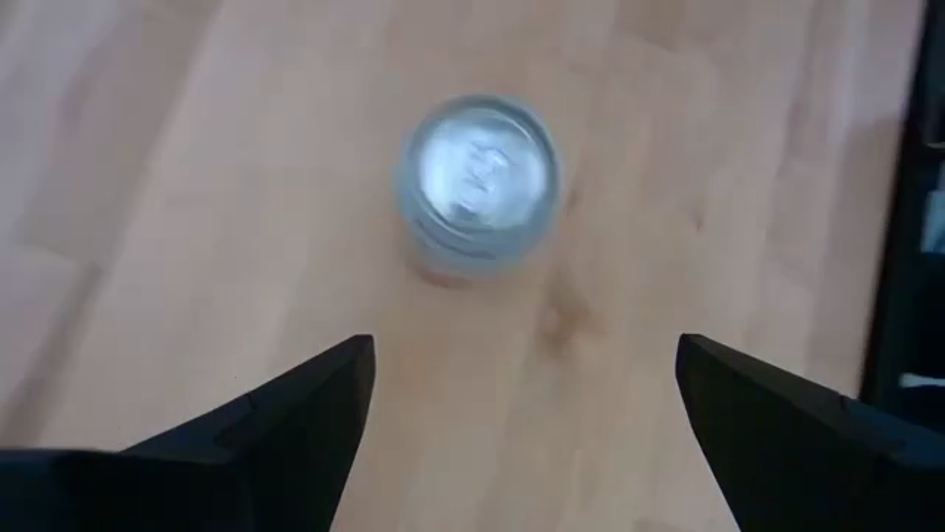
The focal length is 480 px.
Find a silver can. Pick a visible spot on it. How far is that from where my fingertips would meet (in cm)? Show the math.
Where the fingertips would meet: at (521, 354), depth ≈ 11.0 cm
Silver can: at (477, 172), depth ≈ 17.1 cm
Forward = object depth - fingertip depth = 17.1 - 11.0 = 6.1 cm
Right of the fingertips ≈ -1.0 cm
Down from the fingertips ≈ -5.4 cm
Total distance = √(forward² + right² + down²) = √(6.1² + (-1.0)² + (-5.4)²) = 8.2 cm
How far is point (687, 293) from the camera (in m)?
0.312
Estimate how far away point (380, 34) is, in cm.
29.3
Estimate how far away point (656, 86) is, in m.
0.320
